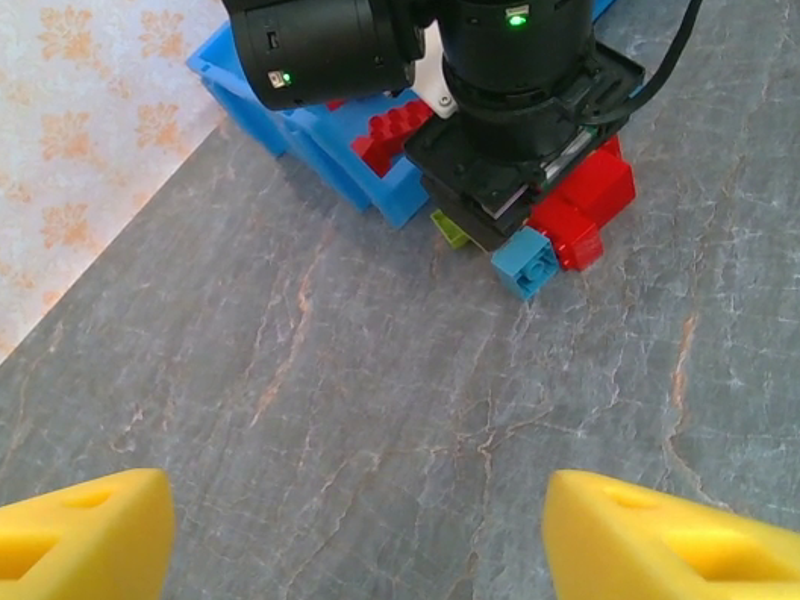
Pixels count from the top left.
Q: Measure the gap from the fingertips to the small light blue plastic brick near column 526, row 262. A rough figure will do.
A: 11in
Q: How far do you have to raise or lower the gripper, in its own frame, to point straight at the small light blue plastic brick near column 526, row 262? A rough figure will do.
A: down by 3in
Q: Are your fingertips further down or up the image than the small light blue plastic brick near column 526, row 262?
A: down
